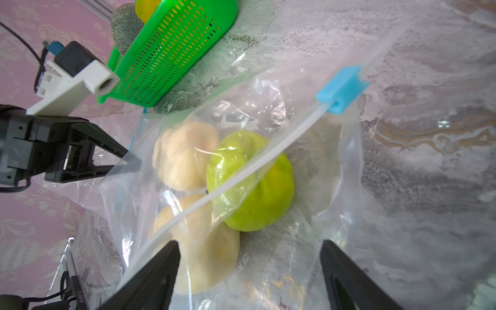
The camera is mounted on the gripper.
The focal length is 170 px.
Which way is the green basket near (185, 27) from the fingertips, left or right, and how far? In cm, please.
About 10.2 centimetres left.
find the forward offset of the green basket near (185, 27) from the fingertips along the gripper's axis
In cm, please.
About 26.0 centimetres, forward only.
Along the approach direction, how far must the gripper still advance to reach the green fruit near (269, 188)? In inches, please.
Still 1.3 inches.
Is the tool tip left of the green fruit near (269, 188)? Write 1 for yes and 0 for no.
1
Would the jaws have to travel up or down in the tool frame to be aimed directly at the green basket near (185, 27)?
It's up.
